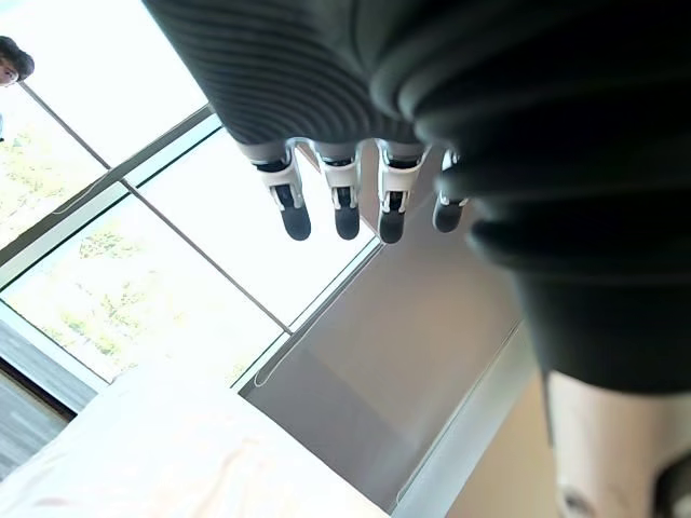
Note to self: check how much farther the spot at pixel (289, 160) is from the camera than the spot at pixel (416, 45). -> approximately 2.8 inches
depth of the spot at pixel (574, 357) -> approximately 2.6 inches
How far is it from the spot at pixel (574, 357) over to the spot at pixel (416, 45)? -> approximately 2.6 inches
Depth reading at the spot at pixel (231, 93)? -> approximately 3.2 inches
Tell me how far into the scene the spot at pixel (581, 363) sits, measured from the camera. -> approximately 2.6 inches
